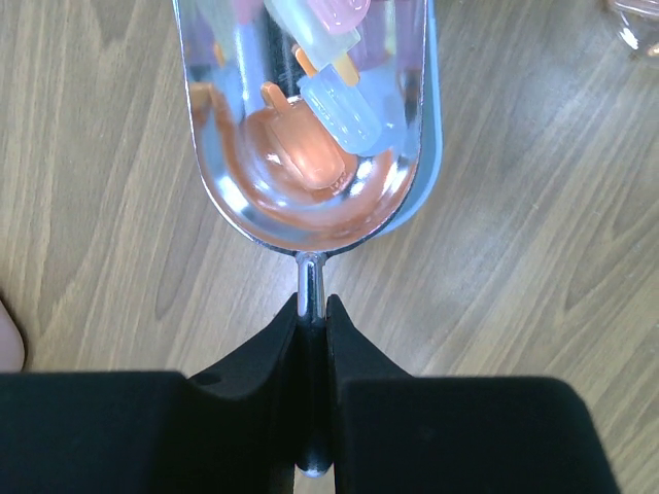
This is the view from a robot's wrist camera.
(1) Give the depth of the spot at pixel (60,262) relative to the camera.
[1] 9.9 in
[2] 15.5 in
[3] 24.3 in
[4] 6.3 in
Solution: [1]
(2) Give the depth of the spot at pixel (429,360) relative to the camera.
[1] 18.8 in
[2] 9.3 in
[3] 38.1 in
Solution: [2]
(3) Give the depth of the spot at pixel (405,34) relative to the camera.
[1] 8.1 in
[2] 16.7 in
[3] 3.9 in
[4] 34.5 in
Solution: [3]
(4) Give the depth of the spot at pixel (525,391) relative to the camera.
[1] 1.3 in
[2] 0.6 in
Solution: [1]
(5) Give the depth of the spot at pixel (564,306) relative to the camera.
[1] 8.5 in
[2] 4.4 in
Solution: [1]
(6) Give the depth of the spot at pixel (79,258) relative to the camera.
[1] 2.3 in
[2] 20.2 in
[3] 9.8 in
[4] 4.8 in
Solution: [3]
